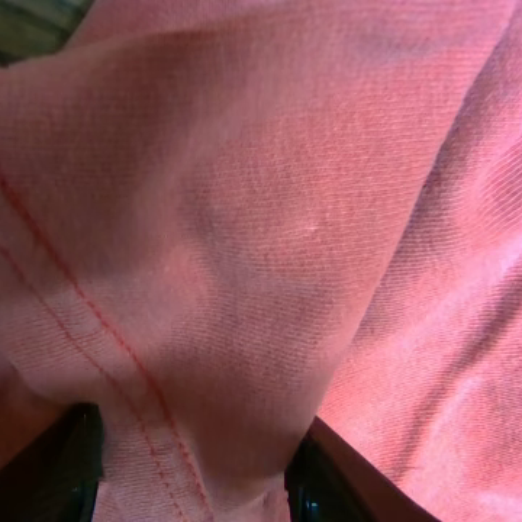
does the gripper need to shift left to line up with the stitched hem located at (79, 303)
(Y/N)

Y

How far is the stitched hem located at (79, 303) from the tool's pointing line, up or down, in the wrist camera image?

Go 1.1 inches up.

